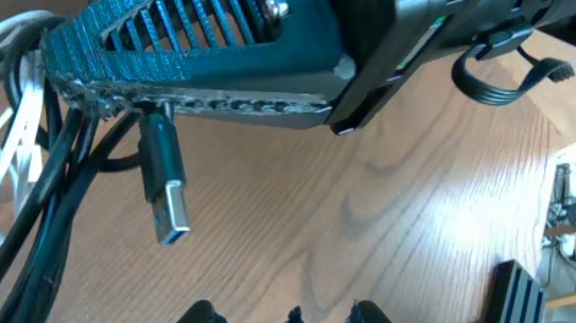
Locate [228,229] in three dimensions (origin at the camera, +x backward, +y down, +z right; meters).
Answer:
(-0.373, 0.055, -0.047)

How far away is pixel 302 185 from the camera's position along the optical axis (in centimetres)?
43.5

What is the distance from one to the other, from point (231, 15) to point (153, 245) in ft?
0.781

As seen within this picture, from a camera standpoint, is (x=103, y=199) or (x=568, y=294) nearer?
(x=103, y=199)

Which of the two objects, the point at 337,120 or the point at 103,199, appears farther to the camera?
the point at 103,199

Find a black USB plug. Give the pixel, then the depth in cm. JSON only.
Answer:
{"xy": [166, 192], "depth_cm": 11.7}

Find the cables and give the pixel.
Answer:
(39,228)

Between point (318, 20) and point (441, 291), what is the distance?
42.3 centimetres

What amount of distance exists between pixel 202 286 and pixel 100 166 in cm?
22.2

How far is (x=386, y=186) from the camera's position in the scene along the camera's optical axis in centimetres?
49.8

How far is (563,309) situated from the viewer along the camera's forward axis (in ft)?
6.437

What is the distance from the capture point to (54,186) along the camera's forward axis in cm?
13.1

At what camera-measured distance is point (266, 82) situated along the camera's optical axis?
4.81 inches

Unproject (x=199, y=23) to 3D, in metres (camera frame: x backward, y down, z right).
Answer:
(-0.134, -0.039, -0.025)

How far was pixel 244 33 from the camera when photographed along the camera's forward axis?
5.18 inches

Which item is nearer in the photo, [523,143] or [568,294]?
[523,143]

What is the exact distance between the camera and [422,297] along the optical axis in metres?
0.461

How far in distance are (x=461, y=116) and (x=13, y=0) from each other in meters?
0.535

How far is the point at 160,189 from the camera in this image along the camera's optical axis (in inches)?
4.65
